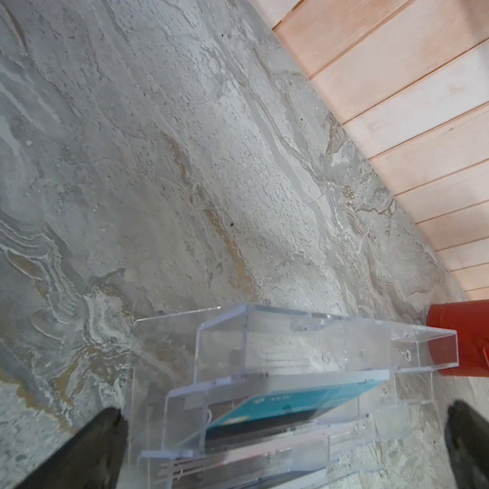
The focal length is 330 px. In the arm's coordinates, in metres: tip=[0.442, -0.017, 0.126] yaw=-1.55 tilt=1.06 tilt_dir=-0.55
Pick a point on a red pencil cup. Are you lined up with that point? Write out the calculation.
Red pencil cup: at (482, 338)
Spot straight below the gripper: (127, 401)
Gap right in the picture ≈ 0.379 m
Gap up in the picture ≈ 0.041 m
Picture right, in the arm's axes = (cos(yaw), sin(yaw)) = (cos(-1.55), sin(-1.55)) = (0.021, -1.000)
Picture up, in the arm's axes = (-sin(yaw), cos(yaw)) = (1.000, 0.021)
Move = gap right × picture right + gap up × picture up = 0.379 × (0.021, -1.000) + 0.041 × (1.000, 0.021) = (0.049, -0.378) m
Goal = tip + move = (0.442, -0.017) + (0.049, -0.378) = (0.491, -0.395) m
Length of the move = √(0.049² + (-0.378)²) = 0.381 m
Lined up (within 0.02 m)? 0.381 ≥ 0.02, so no
